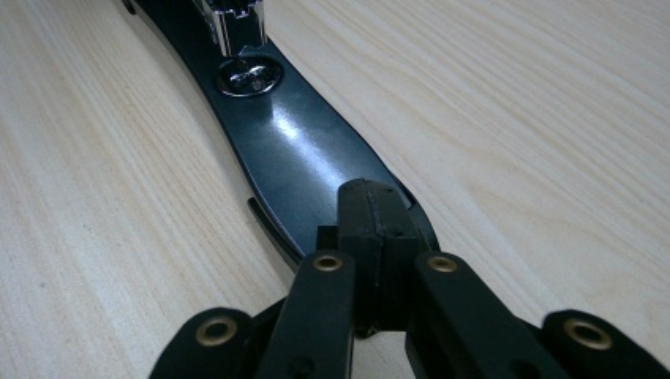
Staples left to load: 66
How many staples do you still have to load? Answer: 66 staples
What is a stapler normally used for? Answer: It is used to fasten sheets of paper together with staples.
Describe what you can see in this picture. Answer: My black gripper is reaching over a dark, glossy stapler that lies on a pale wood-grain surface.
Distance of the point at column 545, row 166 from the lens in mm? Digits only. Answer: 152
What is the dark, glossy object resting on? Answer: A pale wood-grain surface
